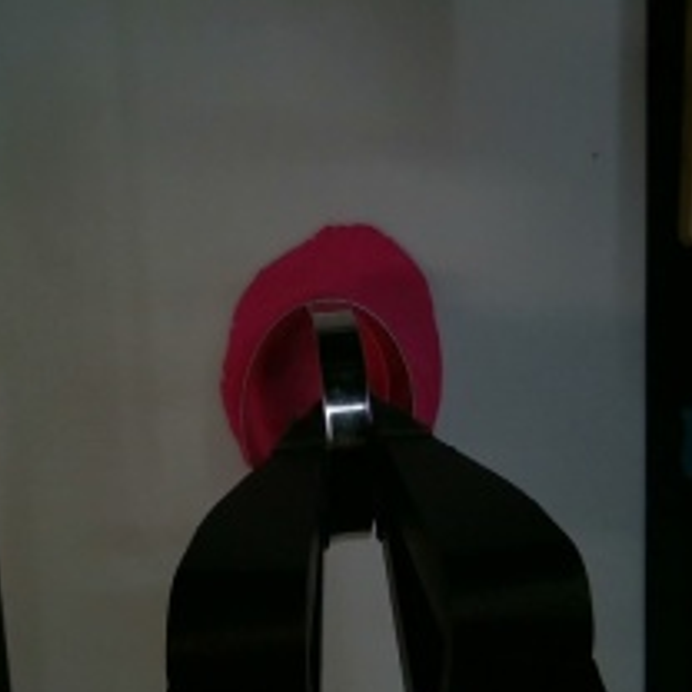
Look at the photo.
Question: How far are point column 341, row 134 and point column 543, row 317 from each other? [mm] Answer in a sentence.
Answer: I get 101 mm.

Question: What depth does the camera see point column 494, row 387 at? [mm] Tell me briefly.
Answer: Around 219 mm.

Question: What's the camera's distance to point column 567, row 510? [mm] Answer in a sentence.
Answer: It's about 225 mm away.

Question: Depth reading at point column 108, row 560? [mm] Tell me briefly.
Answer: Roughly 199 mm.

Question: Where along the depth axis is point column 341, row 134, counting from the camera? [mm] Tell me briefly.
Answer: About 207 mm from the camera.

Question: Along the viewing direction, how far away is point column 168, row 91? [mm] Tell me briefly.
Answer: Approximately 197 mm.

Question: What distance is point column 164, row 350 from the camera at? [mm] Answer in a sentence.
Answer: The camera is 200 mm from point column 164, row 350.

